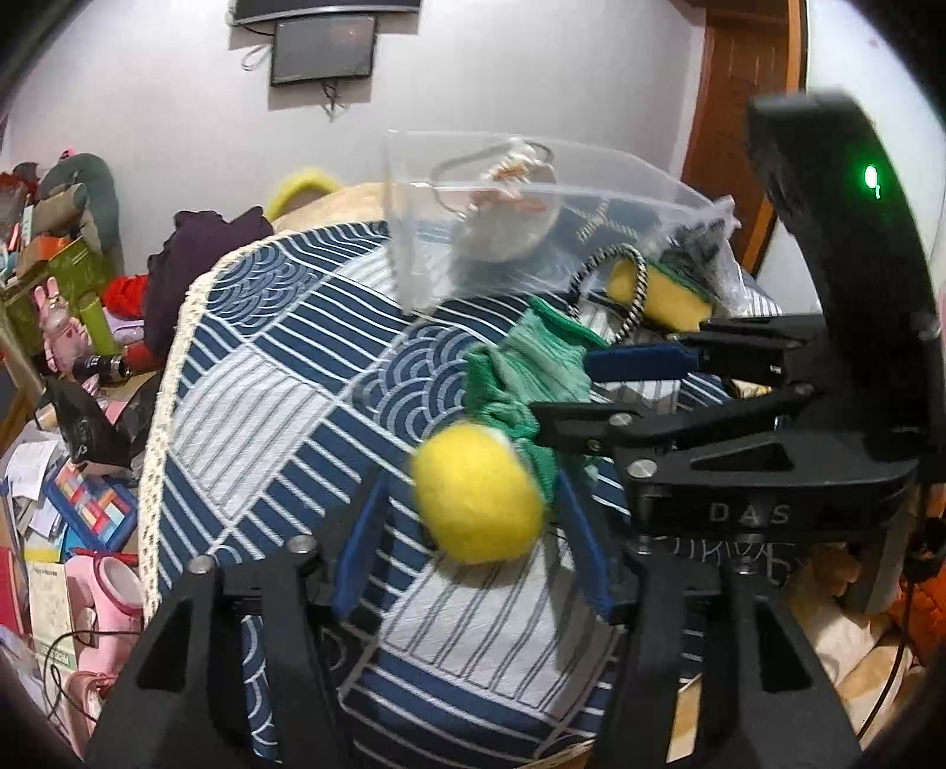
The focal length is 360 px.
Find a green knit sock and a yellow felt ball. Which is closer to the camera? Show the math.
Green knit sock: at (527, 373), depth ≈ 15.0 cm
Yellow felt ball: at (476, 496), depth ≈ 9.9 cm
Comparison: 9.9 < 15.0
Closer: yellow felt ball
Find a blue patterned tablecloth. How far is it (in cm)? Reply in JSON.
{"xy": [266, 379], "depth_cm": 16.0}
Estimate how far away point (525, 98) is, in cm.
127.6
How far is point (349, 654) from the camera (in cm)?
9.3
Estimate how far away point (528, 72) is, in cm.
118.5
